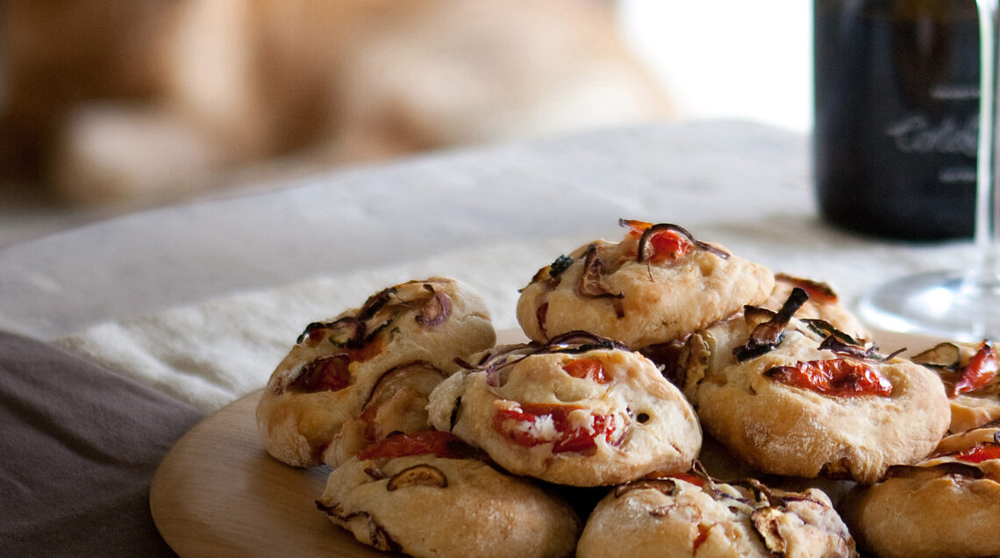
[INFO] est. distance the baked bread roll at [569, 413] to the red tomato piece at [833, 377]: 3.1 inches.
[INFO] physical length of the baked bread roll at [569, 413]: 2.8 inches.
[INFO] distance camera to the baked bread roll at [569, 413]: 17.5 inches.
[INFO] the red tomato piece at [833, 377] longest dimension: 1.3 inches.
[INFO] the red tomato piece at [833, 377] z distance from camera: 18.5 inches.
